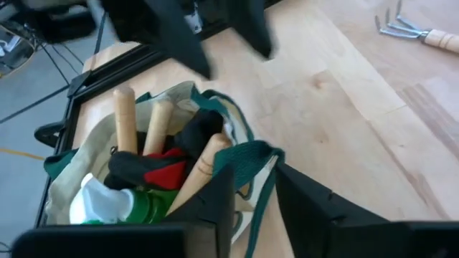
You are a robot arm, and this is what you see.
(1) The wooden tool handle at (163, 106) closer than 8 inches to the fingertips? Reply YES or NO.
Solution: YES.
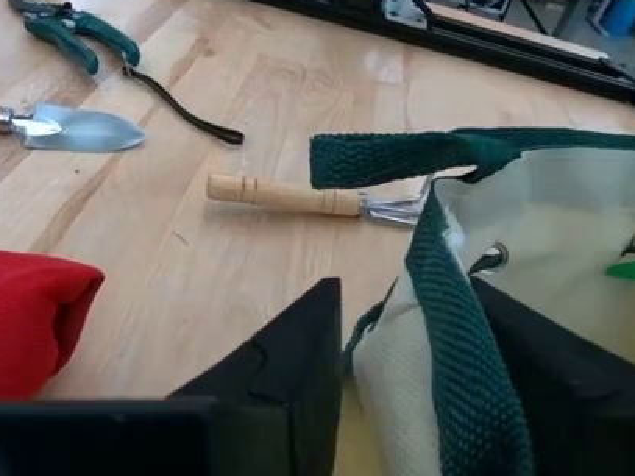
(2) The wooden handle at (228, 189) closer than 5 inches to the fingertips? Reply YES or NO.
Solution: NO.
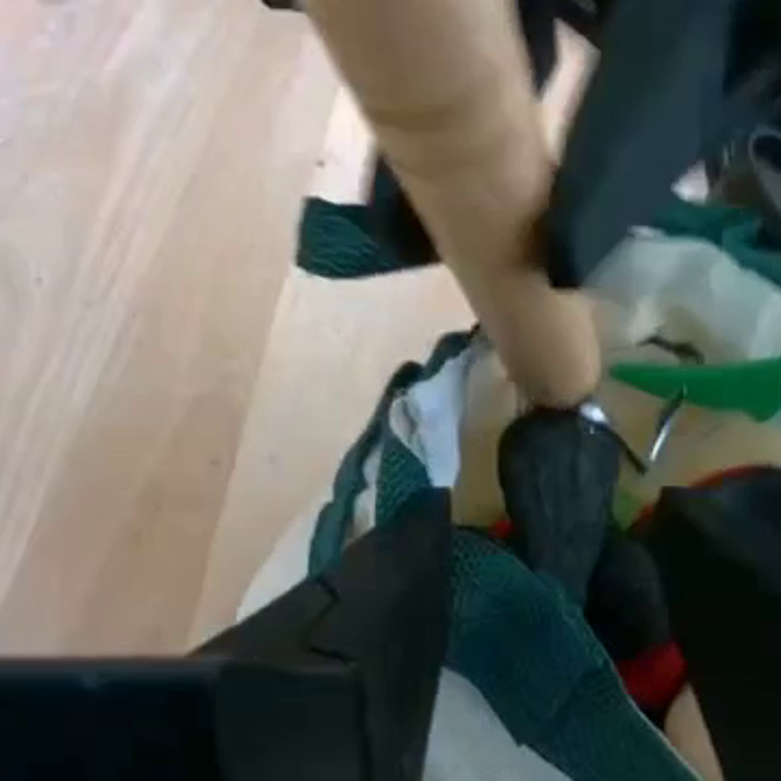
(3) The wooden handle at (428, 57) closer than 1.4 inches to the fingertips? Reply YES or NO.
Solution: NO.
